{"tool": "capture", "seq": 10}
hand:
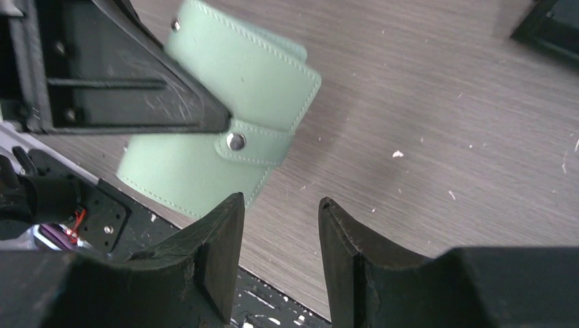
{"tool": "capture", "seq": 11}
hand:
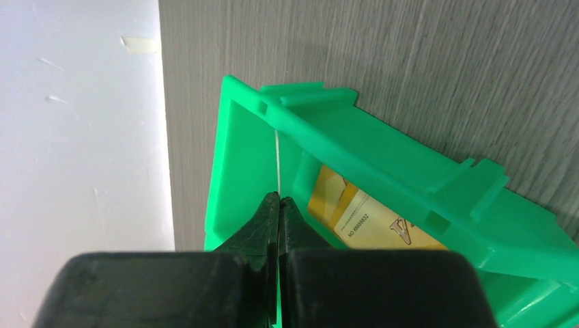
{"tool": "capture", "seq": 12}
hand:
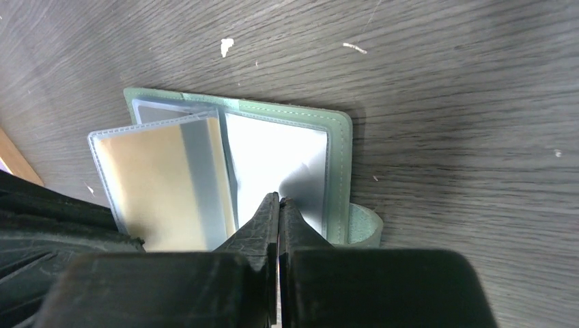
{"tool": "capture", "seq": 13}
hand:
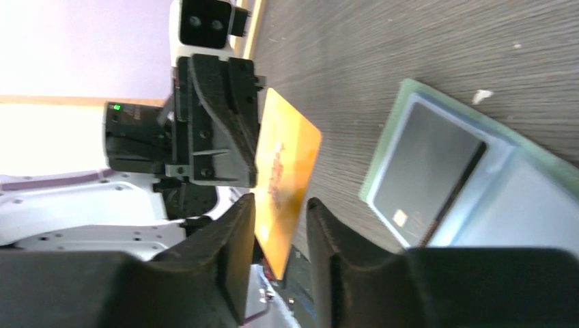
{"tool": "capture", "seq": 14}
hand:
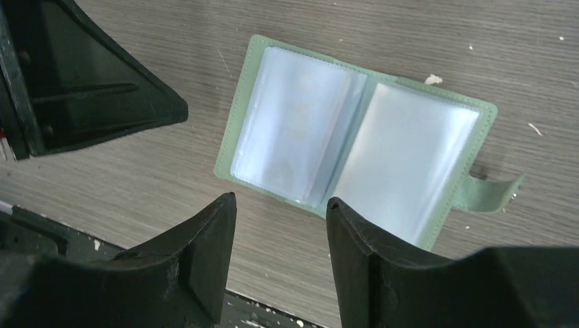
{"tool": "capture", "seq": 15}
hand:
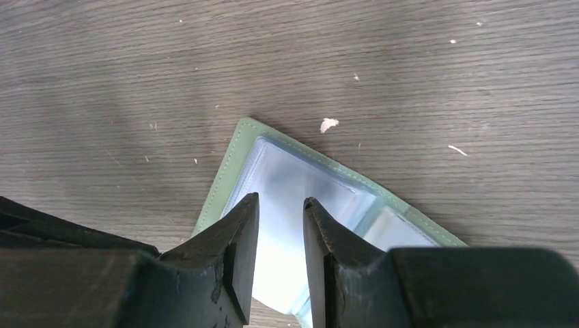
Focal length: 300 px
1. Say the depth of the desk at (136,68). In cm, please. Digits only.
17
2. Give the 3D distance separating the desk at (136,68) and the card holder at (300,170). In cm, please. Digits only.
11
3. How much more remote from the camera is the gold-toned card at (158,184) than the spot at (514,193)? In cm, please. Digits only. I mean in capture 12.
5
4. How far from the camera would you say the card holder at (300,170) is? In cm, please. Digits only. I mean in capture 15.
16
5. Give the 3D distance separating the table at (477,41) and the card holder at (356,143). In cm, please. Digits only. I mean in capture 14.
9
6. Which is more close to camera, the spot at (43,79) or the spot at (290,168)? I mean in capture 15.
spot at (290,168)
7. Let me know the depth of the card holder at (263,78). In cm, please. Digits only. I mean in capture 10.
15
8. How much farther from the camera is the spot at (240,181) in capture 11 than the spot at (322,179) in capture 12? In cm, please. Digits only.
6
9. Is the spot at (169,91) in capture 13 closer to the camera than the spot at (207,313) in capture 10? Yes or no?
no
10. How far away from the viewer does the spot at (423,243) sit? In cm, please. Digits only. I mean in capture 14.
19
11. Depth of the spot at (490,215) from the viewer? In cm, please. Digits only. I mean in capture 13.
15
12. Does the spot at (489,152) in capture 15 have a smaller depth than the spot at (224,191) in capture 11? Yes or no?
yes
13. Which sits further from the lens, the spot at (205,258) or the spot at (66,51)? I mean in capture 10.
spot at (66,51)
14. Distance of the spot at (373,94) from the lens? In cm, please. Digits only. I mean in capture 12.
11
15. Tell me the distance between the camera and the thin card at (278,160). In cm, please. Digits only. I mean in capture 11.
20
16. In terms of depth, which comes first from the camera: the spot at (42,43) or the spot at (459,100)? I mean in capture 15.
spot at (459,100)
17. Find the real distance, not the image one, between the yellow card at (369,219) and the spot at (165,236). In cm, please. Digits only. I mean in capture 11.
43
